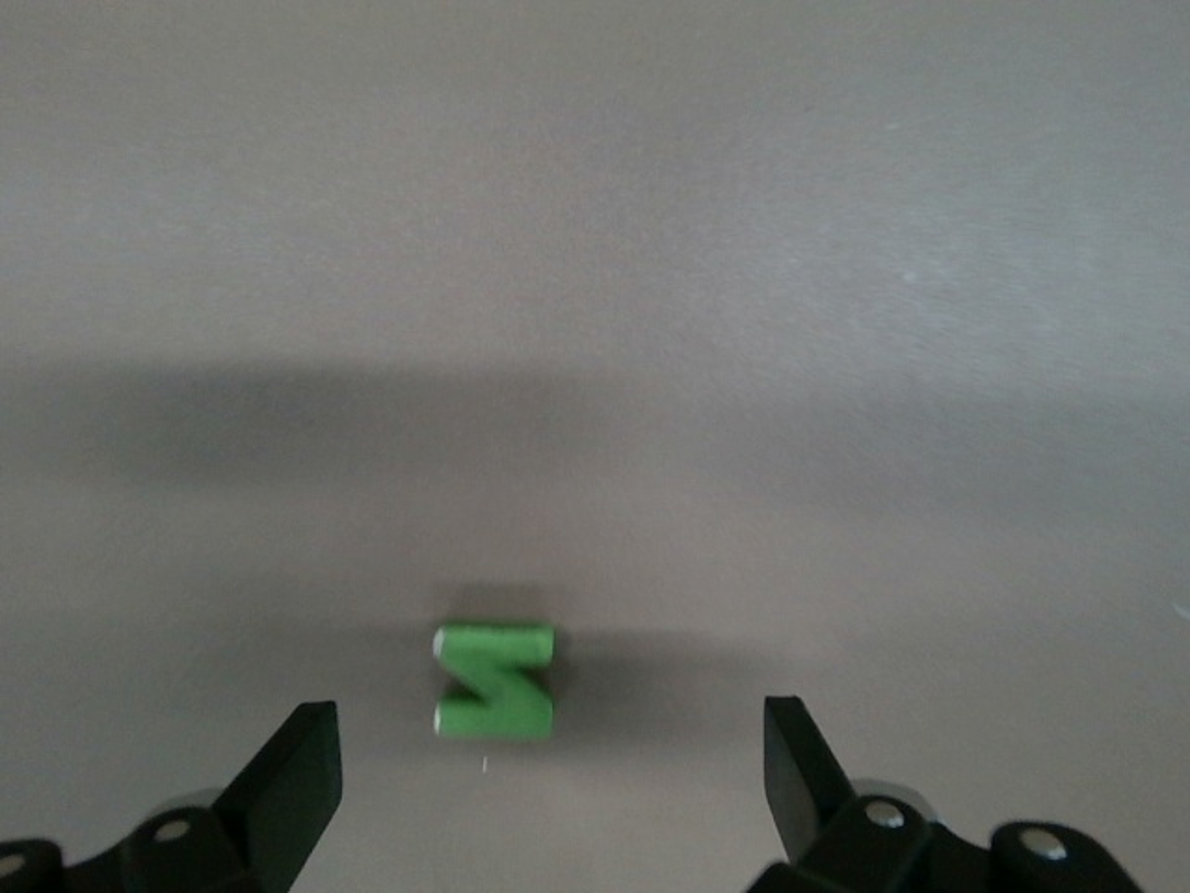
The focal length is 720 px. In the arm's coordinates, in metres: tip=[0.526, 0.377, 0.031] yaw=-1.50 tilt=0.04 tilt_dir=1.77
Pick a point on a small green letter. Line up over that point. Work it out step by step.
Small green letter: at (493, 681)
Where the gripper would land: (562, 656)
Gap right in the image ≈ -0.017 m
Gap up in the image ≈ -0.004 m
Image right, in the arm's axes = (cos(yaw), sin(yaw)) = (cos(-1.50), sin(-1.50)) = (0.071, -0.997)
Image up, in the arm's axes = (-sin(yaw), cos(yaw)) = (0.997, 0.071)
Move = gap right × image right + gap up × image up = -0.017 × (0.071, -0.997) + (-0.004) × (0.997, 0.071) = (-0.005, 0.017) m
Target = tip + move = (0.526, 0.377) + (-0.005, 0.017) = (0.521, 0.394) m
Distance to move = √((-0.005)² + 0.017²) = 0.018 m
Lined up before moving (within 0.02 m)? 0.018 < 0.02, so yes
